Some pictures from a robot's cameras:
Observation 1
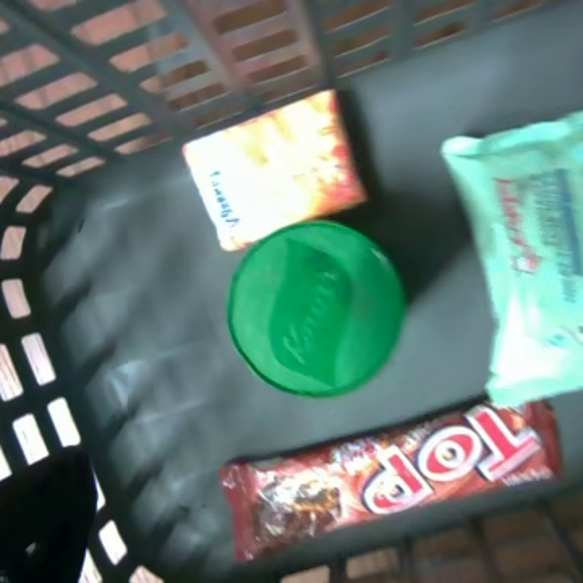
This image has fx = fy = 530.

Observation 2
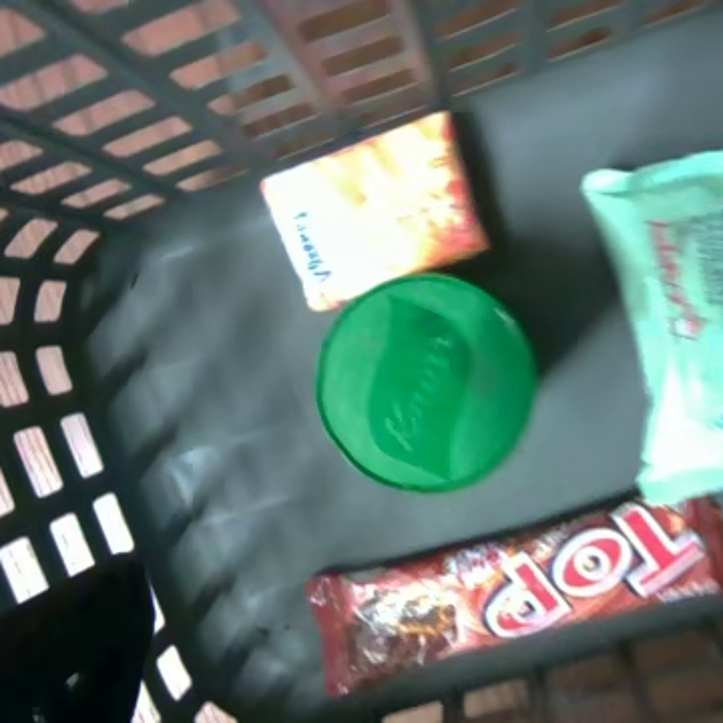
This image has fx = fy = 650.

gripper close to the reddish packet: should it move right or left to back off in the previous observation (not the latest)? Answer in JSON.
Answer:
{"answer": "left"}
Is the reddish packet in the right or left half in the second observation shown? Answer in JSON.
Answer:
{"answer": "right"}
